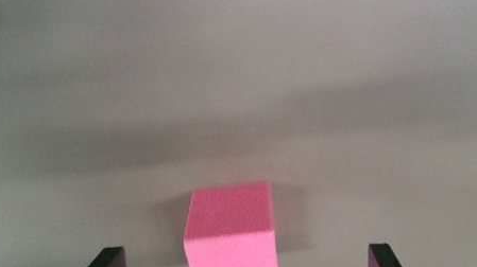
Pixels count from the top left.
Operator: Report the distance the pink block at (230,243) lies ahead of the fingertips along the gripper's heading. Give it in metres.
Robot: 0.082 metres
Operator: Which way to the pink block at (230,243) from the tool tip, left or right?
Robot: Left
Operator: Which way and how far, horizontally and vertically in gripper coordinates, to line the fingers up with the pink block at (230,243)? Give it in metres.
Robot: Left by 0.017 metres, down by 0.037 metres
